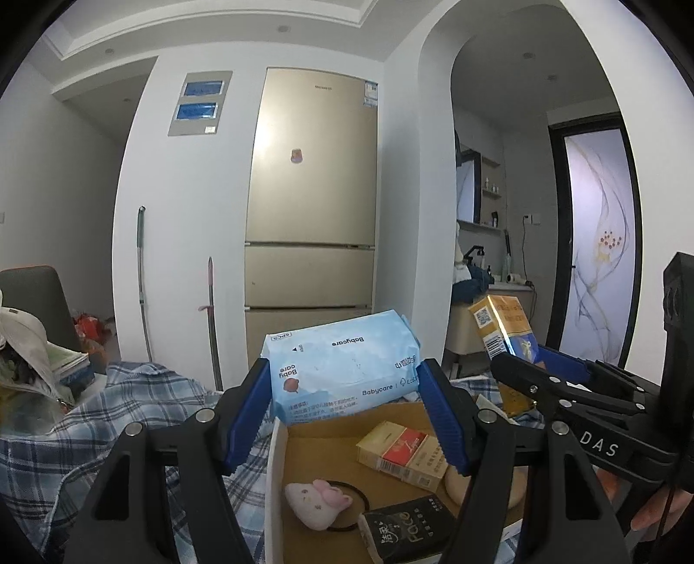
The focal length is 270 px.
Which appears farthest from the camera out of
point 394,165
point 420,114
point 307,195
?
point 394,165

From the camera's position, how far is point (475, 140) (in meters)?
1.762

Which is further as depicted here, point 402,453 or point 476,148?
point 476,148

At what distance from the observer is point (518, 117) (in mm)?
1607

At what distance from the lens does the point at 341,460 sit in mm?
227

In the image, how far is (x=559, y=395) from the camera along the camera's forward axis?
0.301 ft

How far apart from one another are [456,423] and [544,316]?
2151 millimetres

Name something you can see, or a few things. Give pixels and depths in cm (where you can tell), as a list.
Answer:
- pink plush toy [317,503]: 14.5 cm
- gold fridge [310,204]: 99.2 cm
- black pack [401,532]
- blue plaid cloth [87,434]
- open cardboard box [278,469]
- red-and-gold pack [401,454]: 21.0 cm

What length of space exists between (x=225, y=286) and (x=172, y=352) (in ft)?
1.809

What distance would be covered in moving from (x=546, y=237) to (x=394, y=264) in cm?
131.0

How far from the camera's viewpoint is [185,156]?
3.964 ft

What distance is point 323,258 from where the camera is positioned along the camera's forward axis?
3.411ft

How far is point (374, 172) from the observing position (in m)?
1.047

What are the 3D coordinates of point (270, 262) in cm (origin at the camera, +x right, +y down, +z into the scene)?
(-29.3, -11.4, 98.1)

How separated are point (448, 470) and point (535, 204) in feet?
7.330

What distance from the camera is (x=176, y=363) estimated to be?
1.358 meters

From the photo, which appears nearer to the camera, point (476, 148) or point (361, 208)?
point (361, 208)

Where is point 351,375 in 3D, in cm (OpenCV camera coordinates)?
(0.2, 3.5, 11.0)
